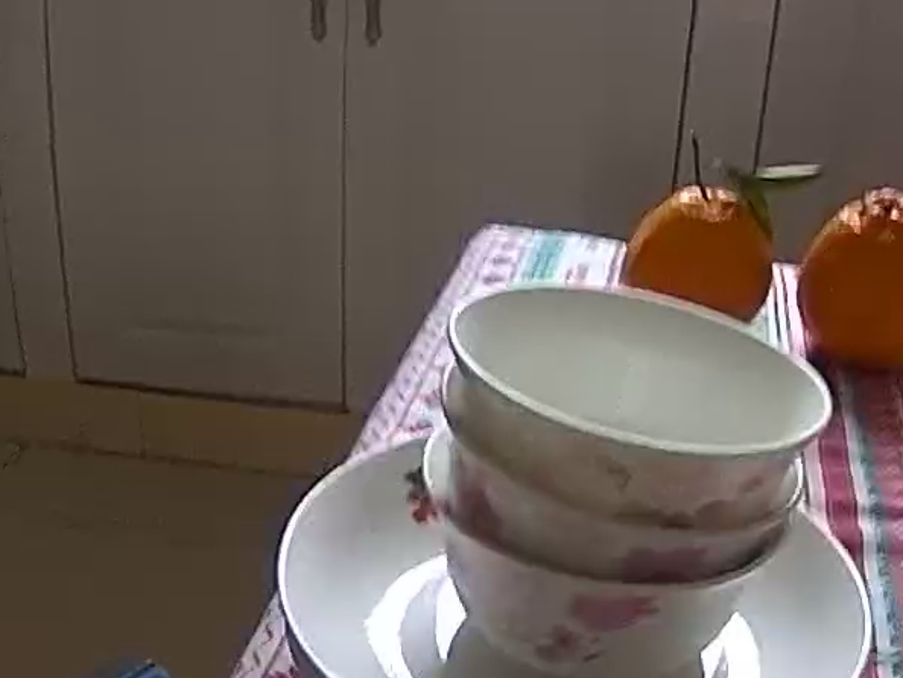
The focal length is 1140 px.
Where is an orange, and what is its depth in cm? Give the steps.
Position in the image: (873, 269)
Edge pixels: (873, 190), (873, 368)
Apparent size = 368 - 190 = 178 px
Actual size: about 9.3 cm
Distance = focal length * actual size / apparent size = 1140 * 9.3 / 178 = 59.6 cm
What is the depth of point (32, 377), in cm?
142.0
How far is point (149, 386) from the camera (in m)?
1.42
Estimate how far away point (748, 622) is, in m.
0.37
